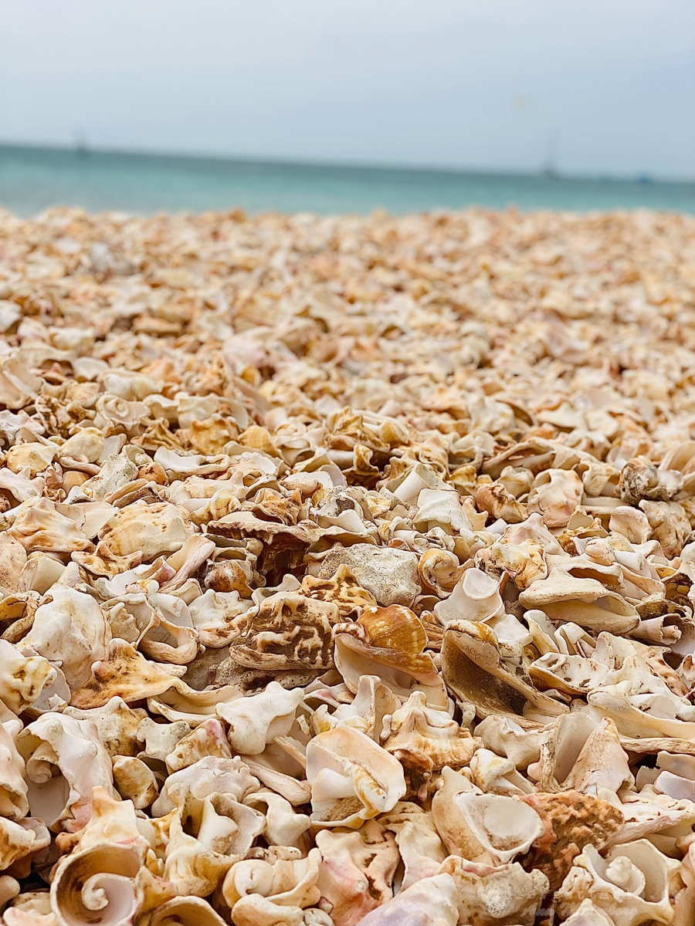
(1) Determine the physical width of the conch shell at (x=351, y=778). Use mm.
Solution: Close to 41 mm.
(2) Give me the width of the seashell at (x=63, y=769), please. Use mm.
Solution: Looks like 34 mm.
